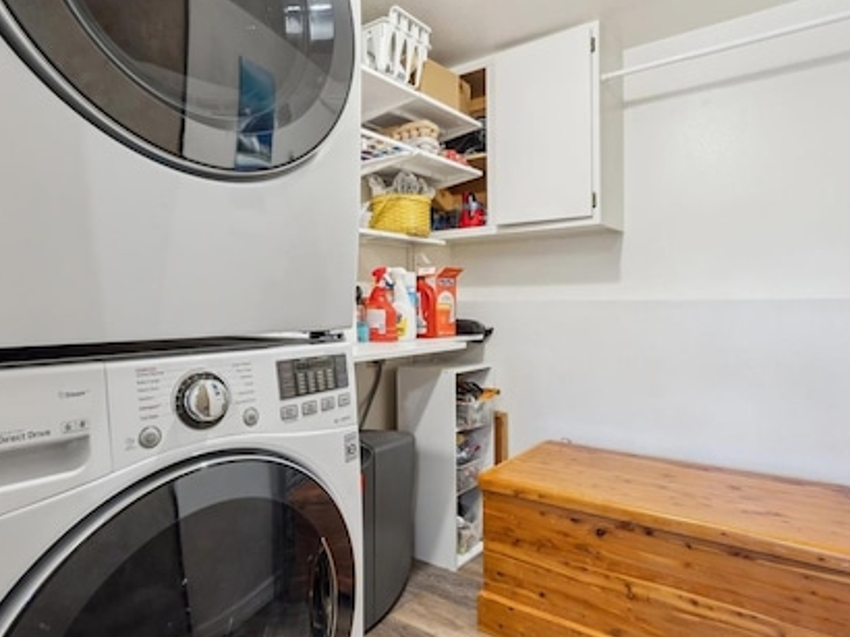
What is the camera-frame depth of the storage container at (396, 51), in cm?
181.8
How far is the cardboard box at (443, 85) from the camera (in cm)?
209.2
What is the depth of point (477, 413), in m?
2.199
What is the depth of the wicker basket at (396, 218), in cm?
197.3
